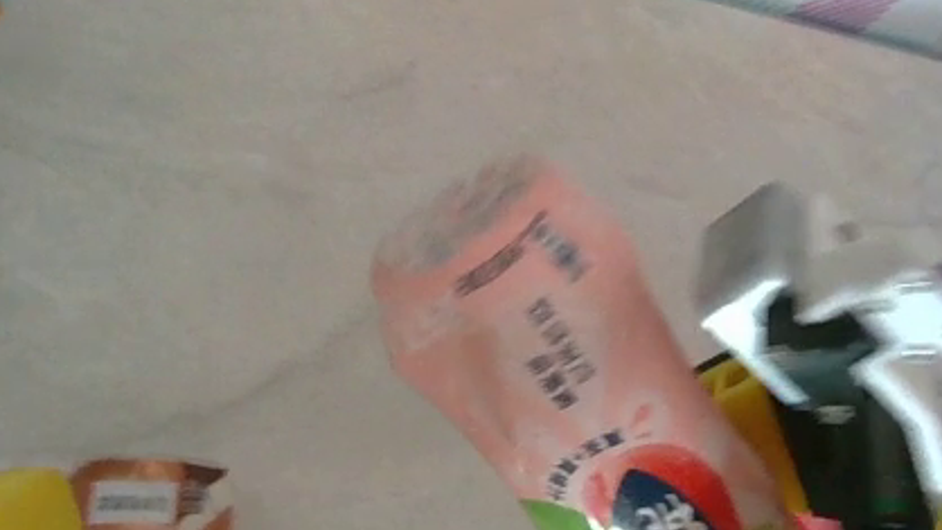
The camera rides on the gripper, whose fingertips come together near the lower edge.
Question: Am I, at my fingertips, closer than 4.9 cm to the orange NFC bottle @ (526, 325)?
Answer: No

